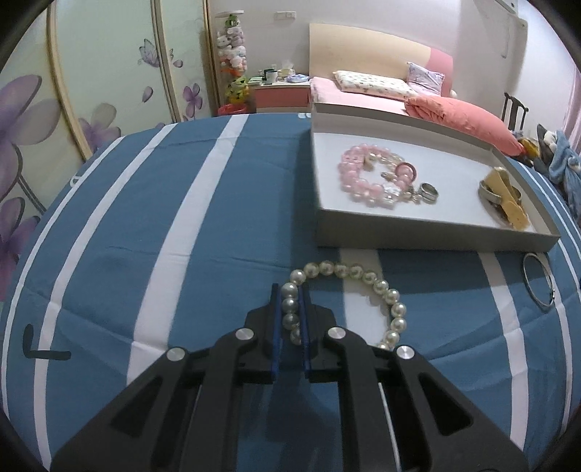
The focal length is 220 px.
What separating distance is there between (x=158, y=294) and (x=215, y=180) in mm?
119

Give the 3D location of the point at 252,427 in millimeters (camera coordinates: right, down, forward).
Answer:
(-19, 95, 80)

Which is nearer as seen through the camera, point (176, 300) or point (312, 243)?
point (176, 300)

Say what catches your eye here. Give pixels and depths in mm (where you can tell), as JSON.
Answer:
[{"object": "pink bracelet", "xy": [358, 178]}, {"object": "gray tray", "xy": [418, 238], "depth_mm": 133}, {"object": "blue striped bedspread", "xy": [145, 218], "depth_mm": 171}, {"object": "pearl bracelet", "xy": [367, 278]}, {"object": "ring", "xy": [429, 191]}]

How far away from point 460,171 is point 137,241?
1.200 ft

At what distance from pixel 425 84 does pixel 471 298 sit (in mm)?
2226

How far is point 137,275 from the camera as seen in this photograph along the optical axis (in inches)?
5.30

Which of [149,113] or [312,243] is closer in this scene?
[312,243]

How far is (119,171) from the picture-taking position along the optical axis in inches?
9.11

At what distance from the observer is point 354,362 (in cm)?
6.1

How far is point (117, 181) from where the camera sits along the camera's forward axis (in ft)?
0.71

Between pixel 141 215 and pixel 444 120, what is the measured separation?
1242mm

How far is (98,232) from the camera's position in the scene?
0.531 ft

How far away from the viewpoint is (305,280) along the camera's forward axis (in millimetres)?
133

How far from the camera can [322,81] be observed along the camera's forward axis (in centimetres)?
152.0

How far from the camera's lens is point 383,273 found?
13.6 cm

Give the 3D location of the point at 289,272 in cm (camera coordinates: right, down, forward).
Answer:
(0.0, 2.2, 13.8)

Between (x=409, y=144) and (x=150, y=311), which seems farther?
(x=409, y=144)
